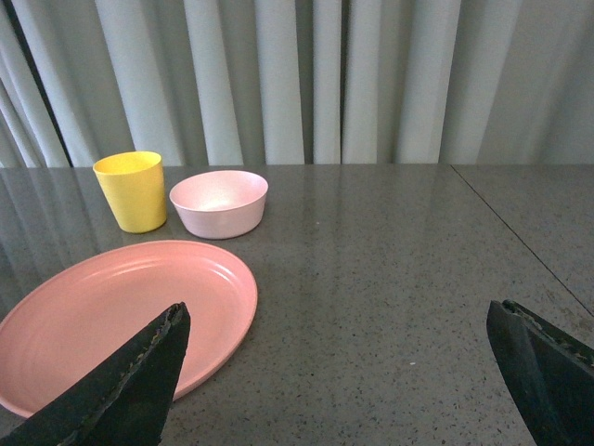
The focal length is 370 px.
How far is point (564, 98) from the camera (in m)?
0.634
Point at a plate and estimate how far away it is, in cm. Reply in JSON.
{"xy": [75, 320], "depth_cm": 31.9}
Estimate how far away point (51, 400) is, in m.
0.248
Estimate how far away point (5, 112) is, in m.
0.598
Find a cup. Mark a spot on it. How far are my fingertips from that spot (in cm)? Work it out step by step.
Where the fingertips would meet: pixel (326, 310), depth ~ 10.0 cm
Cup: pixel (131, 180), depth ~ 41.1 cm
Forward = object depth - fingertip depth = 41.1 - 10.0 = 31.1 cm
Right of the fingertips ~ -19.3 cm
Down from the fingertips ~ -7.5 cm
Straight-line distance = sqrt(forward**2 + right**2 + down**2) = sqrt(31.1**2 + (-19.3)**2 + (-7.5)**2) = 37.4 cm
